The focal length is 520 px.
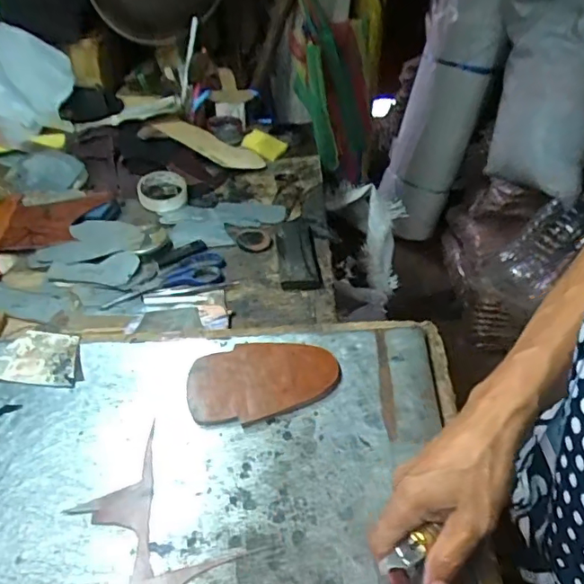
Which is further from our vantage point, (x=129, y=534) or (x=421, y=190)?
(x=421, y=190)

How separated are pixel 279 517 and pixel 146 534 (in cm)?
11.2

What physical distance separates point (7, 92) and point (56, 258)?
50.1 centimetres

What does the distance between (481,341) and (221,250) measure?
121.7 cm

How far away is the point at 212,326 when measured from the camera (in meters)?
0.653

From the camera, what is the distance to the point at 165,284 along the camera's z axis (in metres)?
0.723

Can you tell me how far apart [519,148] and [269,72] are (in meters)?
0.956

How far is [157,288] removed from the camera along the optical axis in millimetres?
717

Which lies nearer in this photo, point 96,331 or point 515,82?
point 96,331

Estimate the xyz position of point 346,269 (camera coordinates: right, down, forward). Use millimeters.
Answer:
(123, -52, 1183)

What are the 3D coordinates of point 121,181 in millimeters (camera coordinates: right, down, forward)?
(-329, -213, 1010)

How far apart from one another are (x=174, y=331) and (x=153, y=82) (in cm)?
83.5

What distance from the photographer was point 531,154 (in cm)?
176.4

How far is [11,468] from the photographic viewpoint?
491mm

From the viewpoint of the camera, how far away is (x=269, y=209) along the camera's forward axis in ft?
2.994

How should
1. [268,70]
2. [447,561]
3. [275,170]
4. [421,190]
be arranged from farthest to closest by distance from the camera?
[421,190] > [268,70] > [275,170] > [447,561]

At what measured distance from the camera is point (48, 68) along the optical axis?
103.1 centimetres

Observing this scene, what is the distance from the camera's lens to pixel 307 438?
0.497 meters

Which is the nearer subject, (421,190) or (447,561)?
(447,561)

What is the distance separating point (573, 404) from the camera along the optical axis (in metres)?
0.311

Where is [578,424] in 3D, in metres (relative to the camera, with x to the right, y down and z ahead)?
(0.168, 0.078, 0.306)

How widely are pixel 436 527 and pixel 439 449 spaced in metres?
0.054

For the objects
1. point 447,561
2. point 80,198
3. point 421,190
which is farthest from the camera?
point 421,190
